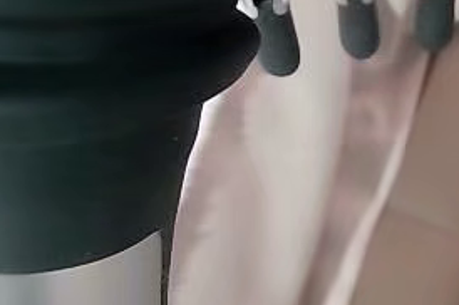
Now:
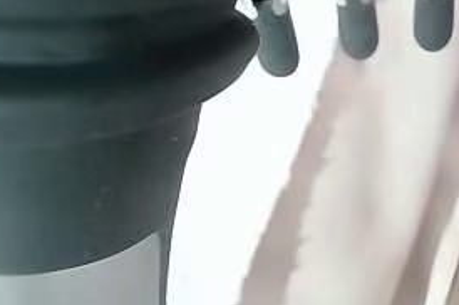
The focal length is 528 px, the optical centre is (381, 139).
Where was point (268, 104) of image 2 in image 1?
hidden
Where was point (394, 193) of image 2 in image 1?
[274, 258]
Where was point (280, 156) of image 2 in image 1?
hidden
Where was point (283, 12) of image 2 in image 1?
on the gripper
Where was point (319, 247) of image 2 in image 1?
out of view
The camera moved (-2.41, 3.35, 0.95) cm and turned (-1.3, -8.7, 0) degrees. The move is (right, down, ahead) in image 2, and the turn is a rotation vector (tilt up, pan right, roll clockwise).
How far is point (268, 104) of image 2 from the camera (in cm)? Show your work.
Match in image 1: hidden, so can't triangulate
Estimated depth: about 28.0 cm
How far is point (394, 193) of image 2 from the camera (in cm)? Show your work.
Match in image 1: (274, 258)
Lens distortion: small
With the camera's turn undone = (274, 258) rotated by (1.3, 8.7, 0) degrees = (356, 243)
Parallax in y = 243 - 193 = 50 px
Pixels from centre = 243 - 139 = 104 px
Depth = (focal length * move down - pixels from centre * move ahead) / parallax = (528 * 3.35 - 104 * 0.95) / 50 = (1768.8 - 98.8) / 50 = 1670 / 50 = 33.4 cm
